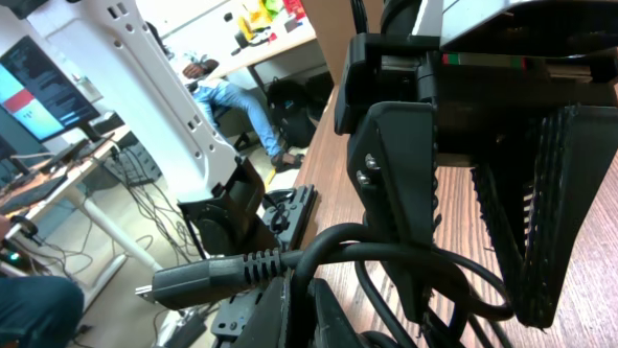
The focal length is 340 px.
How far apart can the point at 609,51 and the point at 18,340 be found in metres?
1.487

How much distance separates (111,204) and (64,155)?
1.751 m

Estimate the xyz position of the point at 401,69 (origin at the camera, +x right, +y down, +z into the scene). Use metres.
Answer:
(0.033, -0.038, 0.123)

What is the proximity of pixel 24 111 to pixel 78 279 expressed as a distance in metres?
1.359

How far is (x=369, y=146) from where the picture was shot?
126 mm

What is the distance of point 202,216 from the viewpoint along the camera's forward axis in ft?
1.089

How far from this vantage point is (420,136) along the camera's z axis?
113 millimetres

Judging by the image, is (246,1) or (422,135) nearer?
(422,135)

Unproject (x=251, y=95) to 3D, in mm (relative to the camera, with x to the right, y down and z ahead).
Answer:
(-409, -558, 2399)

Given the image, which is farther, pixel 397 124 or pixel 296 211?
pixel 296 211

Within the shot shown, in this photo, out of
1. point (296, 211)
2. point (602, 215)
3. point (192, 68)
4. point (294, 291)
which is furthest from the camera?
point (192, 68)

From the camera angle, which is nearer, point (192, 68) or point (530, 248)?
point (530, 248)

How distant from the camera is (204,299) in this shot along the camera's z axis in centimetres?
10.7

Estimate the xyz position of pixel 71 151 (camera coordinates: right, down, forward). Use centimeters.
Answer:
(-119.6, -11.6, 166.9)

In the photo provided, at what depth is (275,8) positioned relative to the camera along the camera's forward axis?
2171 millimetres

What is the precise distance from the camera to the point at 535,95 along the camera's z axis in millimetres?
115

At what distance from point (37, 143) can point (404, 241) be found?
2372mm

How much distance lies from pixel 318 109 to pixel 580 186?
7.471 ft

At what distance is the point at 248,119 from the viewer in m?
2.596

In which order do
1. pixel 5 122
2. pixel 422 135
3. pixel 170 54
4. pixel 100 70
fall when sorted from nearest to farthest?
pixel 422 135
pixel 100 70
pixel 5 122
pixel 170 54

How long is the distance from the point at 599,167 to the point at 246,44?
248.7 cm

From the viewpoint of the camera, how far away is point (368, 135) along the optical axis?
124 mm

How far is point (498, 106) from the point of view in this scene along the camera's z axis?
0.116 metres
